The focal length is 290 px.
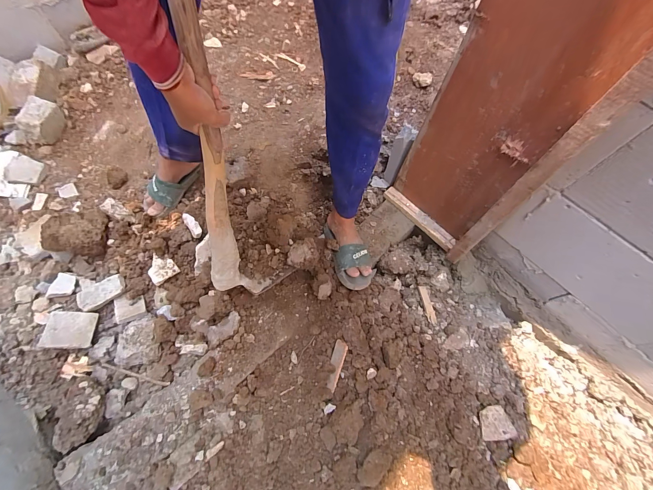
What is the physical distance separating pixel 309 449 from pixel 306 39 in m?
1.394

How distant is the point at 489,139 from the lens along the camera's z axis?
2.156 ft

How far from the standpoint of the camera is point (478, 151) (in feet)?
2.259

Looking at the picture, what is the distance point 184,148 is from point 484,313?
0.982 metres

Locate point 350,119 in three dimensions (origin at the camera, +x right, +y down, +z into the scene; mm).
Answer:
(48, -252, 581)

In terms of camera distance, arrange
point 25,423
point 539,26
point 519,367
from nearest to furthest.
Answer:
1. point 539,26
2. point 25,423
3. point 519,367

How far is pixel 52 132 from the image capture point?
1013mm

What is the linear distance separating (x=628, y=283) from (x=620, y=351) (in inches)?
9.39

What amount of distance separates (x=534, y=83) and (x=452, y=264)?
55.0cm

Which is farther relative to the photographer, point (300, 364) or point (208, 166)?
point (300, 364)

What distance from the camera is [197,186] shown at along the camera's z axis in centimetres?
91.8

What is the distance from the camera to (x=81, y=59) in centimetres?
111.5

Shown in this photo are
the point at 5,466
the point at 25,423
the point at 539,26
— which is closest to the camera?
the point at 539,26

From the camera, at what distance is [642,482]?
2.326 ft

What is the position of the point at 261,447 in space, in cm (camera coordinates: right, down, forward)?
(-15.1, 47.0, 67.4)

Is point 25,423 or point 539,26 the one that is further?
point 25,423

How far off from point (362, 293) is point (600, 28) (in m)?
0.711

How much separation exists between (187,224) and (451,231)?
31.39 inches

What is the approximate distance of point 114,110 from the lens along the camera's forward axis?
104.4 centimetres

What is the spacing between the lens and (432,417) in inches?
28.92

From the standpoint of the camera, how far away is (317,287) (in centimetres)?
79.1

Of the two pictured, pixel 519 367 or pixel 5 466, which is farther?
pixel 519 367

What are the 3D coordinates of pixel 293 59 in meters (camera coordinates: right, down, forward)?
(-0.130, -0.724, 1.130)
